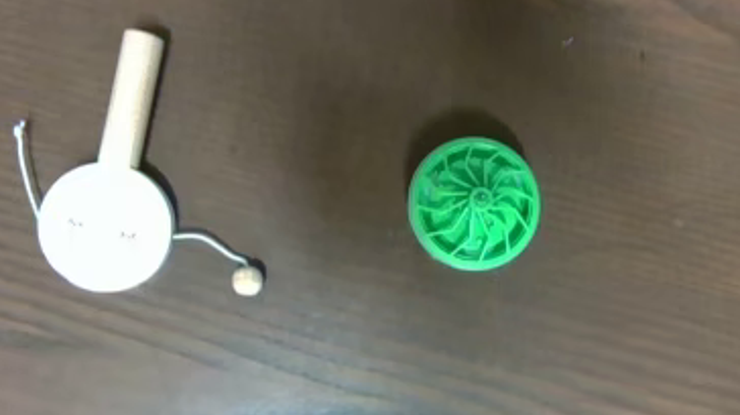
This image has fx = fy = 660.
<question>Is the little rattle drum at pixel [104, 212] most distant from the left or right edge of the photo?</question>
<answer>right</answer>
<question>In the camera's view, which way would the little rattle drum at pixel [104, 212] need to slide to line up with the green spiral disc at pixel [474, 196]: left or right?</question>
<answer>right</answer>
